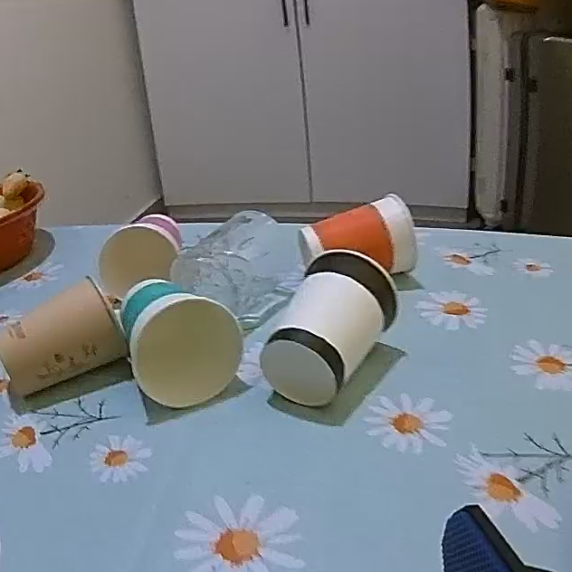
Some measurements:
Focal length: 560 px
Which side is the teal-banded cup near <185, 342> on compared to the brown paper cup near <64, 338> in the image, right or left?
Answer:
right
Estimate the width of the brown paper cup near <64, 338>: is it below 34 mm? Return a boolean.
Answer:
false
